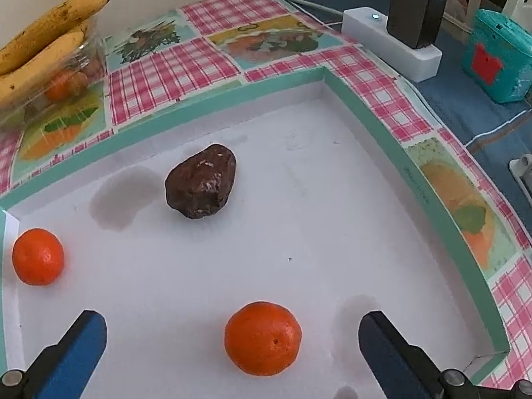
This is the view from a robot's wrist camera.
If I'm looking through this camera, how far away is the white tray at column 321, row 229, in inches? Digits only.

7.0

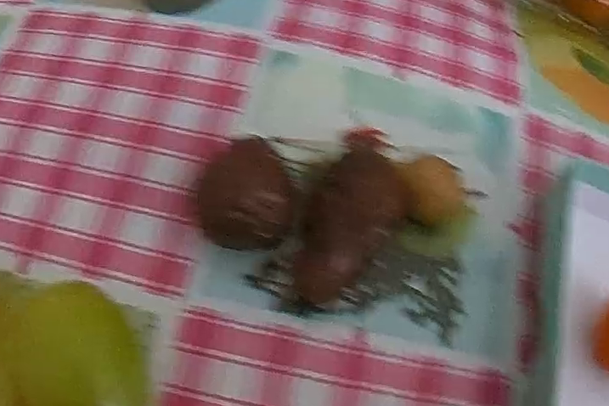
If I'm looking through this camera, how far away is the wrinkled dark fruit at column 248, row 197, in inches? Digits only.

6.5

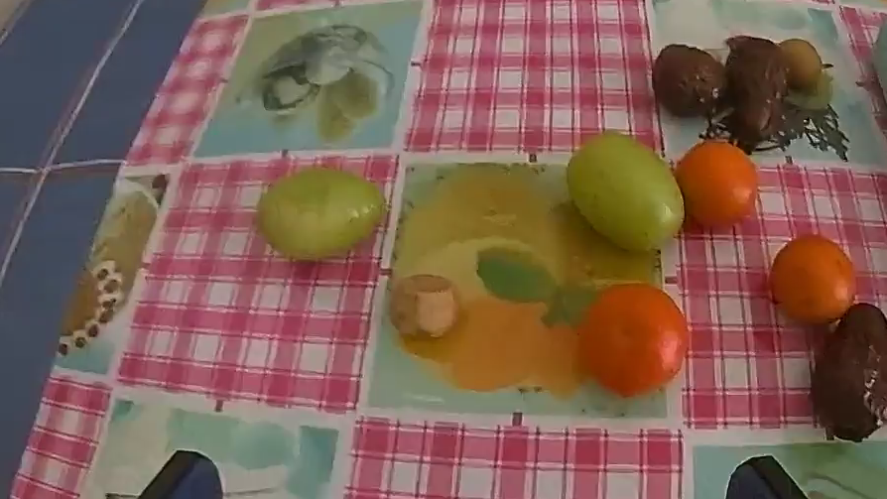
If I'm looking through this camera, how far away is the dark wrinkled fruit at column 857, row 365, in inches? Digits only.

7.3

